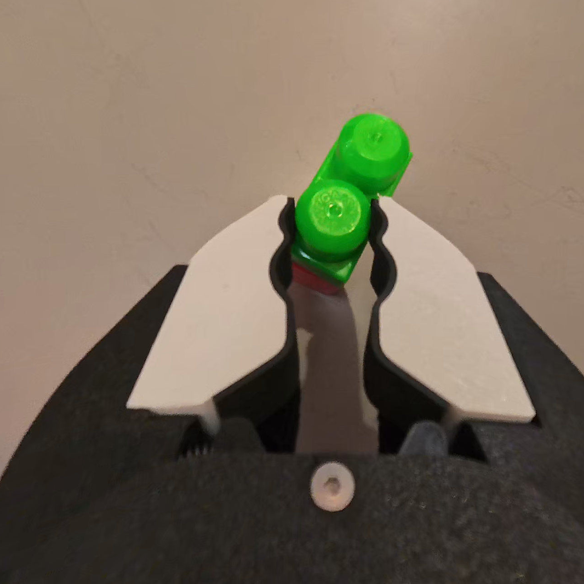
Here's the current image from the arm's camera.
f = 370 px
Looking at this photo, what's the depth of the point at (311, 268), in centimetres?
roughly 14.3 cm
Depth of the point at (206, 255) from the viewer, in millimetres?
roughly 100 mm
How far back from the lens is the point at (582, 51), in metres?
roughly 0.218 m
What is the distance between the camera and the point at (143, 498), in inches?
roughly 2.2 in
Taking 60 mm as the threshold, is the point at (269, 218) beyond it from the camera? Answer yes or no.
yes
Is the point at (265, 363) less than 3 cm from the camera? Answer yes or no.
no
